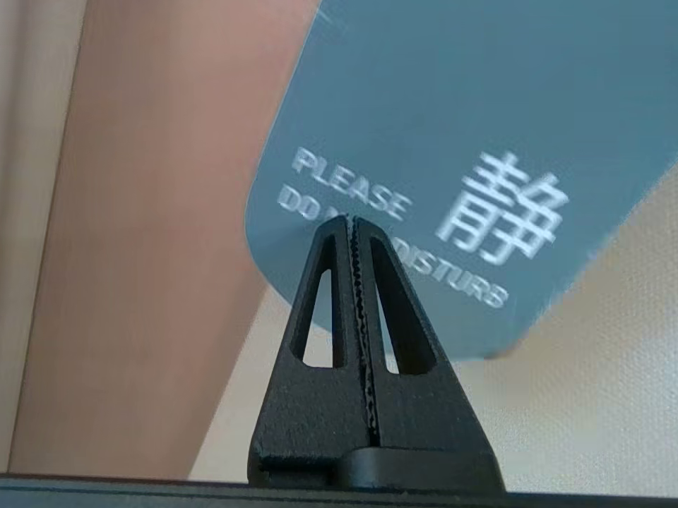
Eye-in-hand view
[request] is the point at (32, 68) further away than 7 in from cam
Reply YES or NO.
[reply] YES.
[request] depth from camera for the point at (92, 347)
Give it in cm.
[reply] 42.7 cm or so.
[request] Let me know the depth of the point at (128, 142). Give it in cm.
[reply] 35.4 cm or so.
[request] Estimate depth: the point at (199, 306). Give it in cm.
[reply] It's roughly 32.7 cm from the lens.
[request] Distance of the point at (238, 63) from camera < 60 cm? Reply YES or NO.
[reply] YES.
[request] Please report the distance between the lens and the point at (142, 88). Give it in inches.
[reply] Somewhere near 13.2 in.
